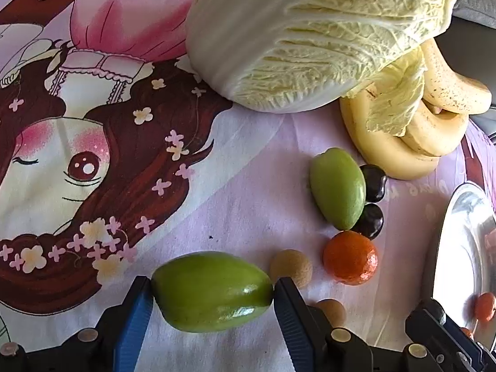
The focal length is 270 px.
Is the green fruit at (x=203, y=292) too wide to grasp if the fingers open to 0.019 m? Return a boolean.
true
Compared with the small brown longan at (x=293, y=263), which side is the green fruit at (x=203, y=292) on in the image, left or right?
left
